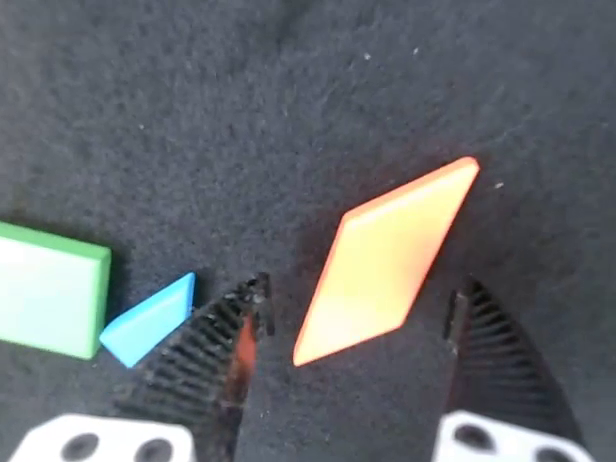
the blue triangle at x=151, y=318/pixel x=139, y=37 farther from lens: blue triangle at x=151, y=318
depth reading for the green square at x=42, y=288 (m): 0.128
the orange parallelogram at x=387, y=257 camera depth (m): 0.126
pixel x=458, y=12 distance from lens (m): 0.104
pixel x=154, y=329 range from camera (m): 0.134
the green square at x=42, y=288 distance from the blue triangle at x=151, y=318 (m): 0.031
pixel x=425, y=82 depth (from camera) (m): 0.111
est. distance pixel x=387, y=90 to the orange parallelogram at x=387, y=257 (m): 0.044
